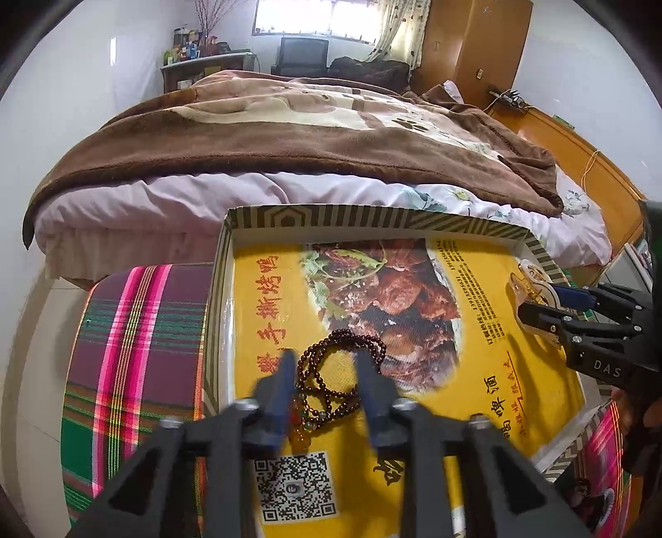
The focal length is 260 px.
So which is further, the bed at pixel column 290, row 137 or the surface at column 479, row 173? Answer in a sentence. Of the bed at pixel column 290, row 137 and the surface at column 479, row 173, the more remote from the camera is the surface at column 479, row 173.
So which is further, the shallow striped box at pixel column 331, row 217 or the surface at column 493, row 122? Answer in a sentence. Of the shallow striped box at pixel column 331, row 217 and the surface at column 493, row 122, the more remote from the camera is the surface at column 493, row 122.
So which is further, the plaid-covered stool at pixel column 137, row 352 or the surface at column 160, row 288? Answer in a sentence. Of the plaid-covered stool at pixel column 137, row 352 and the surface at column 160, row 288, the more remote from the camera is the surface at column 160, row 288.
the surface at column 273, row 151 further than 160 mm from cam yes
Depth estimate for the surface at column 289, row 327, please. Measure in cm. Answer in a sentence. In this image, the depth of the surface at column 289, row 327 is roughly 15.4 cm.
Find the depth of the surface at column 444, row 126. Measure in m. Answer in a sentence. The surface at column 444, row 126 is at a depth of 0.908 m.
